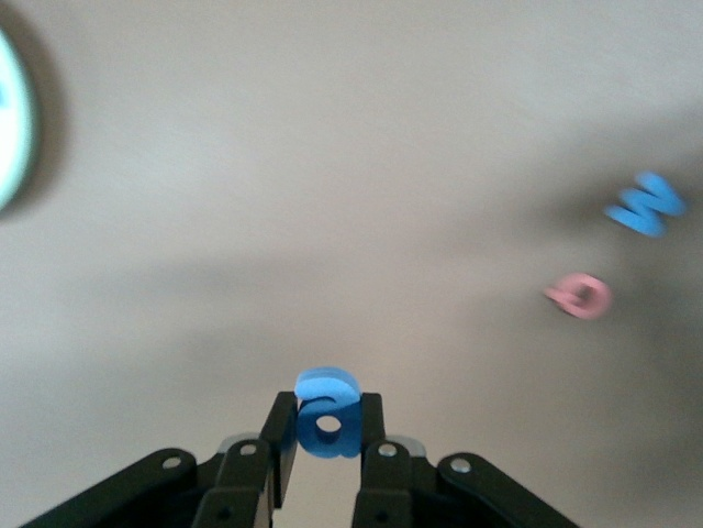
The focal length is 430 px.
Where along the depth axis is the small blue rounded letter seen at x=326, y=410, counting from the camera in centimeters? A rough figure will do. 15 centimetres
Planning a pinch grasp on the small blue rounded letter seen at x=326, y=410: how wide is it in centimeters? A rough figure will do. 2 centimetres
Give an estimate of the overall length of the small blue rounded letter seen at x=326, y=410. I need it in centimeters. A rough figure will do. 3 centimetres
